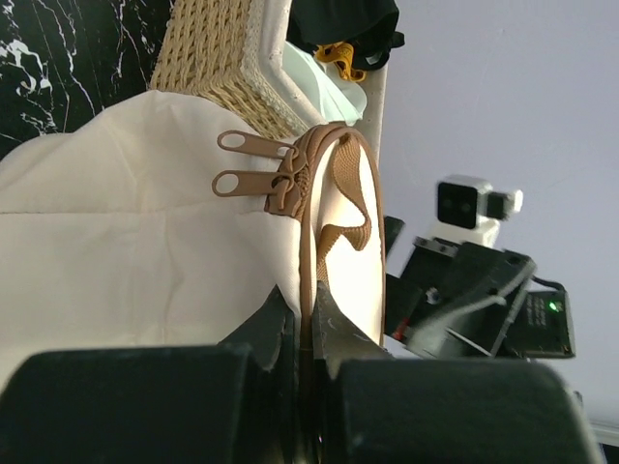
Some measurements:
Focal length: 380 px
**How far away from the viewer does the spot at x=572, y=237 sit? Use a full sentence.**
From the lens, the spot at x=572, y=237 is about 679 mm away.

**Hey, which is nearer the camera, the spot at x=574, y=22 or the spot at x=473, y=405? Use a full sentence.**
Comparing the spot at x=574, y=22 and the spot at x=473, y=405, the smaller distance from the camera belongs to the spot at x=473, y=405.

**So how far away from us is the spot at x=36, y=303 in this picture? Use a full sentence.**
The distance from the camera to the spot at x=36, y=303 is 213 mm.

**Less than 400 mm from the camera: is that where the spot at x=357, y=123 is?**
Nope

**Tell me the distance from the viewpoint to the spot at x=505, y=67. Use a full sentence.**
The depth of the spot at x=505, y=67 is 657 mm.

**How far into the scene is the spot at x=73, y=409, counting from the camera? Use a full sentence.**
The range from the camera to the spot at x=73, y=409 is 31 mm.

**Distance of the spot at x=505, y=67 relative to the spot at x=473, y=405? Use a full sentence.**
The segment joining the spot at x=473, y=405 and the spot at x=505, y=67 has a length of 772 mm.

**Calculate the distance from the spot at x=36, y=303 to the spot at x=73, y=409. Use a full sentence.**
The vector from the spot at x=36, y=303 to the spot at x=73, y=409 has a length of 228 mm.

